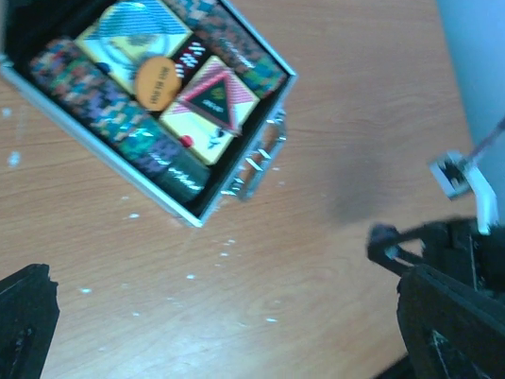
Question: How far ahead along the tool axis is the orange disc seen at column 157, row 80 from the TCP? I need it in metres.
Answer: 0.252

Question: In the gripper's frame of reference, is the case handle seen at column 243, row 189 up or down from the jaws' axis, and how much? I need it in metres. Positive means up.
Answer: -0.127

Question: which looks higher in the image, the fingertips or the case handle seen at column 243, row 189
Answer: the case handle seen at column 243, row 189

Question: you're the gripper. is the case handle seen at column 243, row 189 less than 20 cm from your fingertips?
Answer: no

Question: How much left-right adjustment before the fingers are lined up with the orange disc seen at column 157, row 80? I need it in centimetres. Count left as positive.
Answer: 6.2

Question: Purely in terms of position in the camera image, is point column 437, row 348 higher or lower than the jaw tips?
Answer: lower

